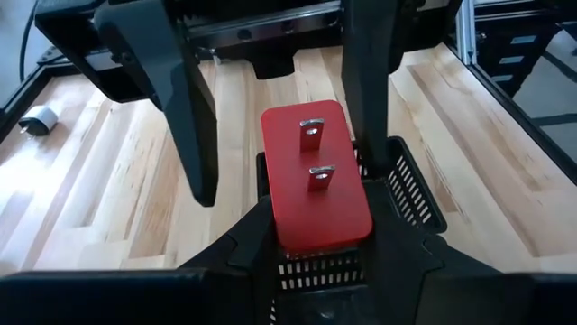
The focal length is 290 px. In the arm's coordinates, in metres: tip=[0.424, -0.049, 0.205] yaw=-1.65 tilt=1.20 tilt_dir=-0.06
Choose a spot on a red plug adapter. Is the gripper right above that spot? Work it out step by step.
Red plug adapter: pixel (315, 181)
Going straight down, the gripper lands at: (317, 215)
Gap right in the image: about -0.001 m
Gap up in the image: about -0.007 m, after correcting for the viewing angle (in raw pixels, the point is above the landing spot)
Image right, in the arm's axes = (cos(yaw), sin(yaw)) = (cos(-1.65), sin(-1.65)) = (-0.079, -0.997)
Image up, in the arm's axes = (-sin(yaw), cos(yaw)) = (0.997, -0.079)
Move = gap right * image right + gap up * image up = -0.001 * (-0.079, -0.997) + (-0.007) * (0.997, -0.079) = (-0.007, 0.002) m
New position = tip + move = (0.424, -0.049) + (-0.007, 0.002) = (0.417, -0.047) m
Length of the move = sqrt((-0.007)^2 + 0.002^2) = 0.007 m
Lined up (within 0.02 m)? 0.007 < 0.02, so yes
